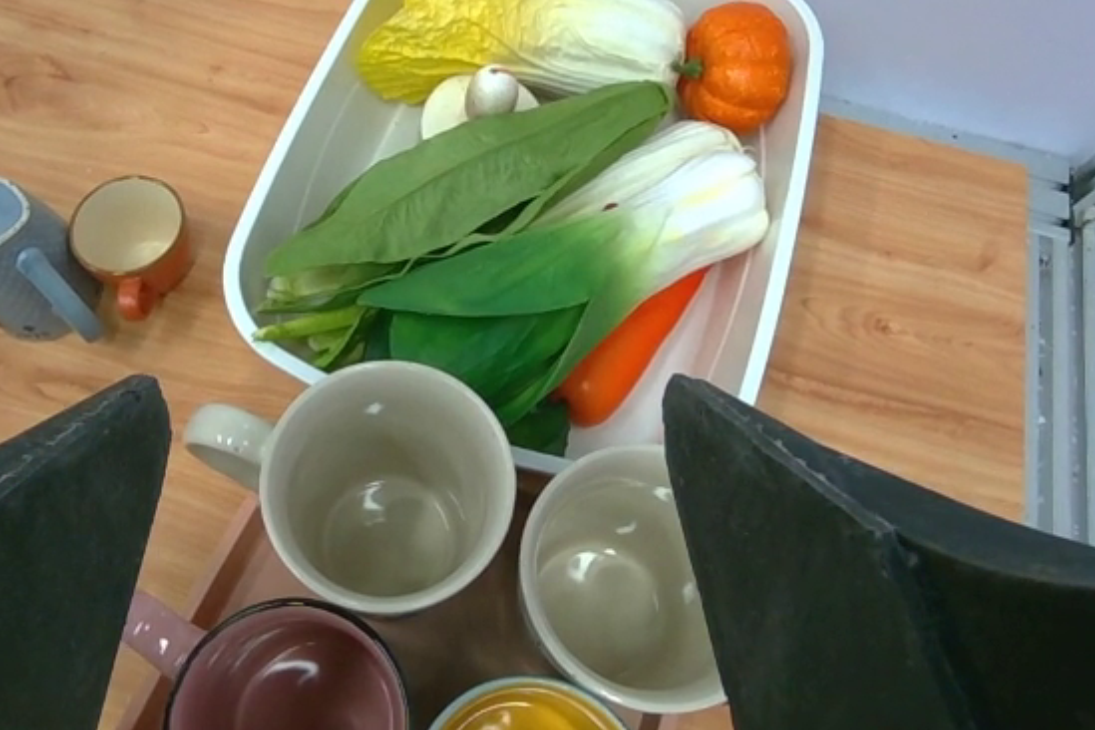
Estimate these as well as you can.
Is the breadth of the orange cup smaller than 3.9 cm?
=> no
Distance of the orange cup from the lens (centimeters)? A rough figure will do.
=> 48
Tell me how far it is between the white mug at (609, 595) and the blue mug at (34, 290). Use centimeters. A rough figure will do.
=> 34
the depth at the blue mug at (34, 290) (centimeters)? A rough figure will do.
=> 46
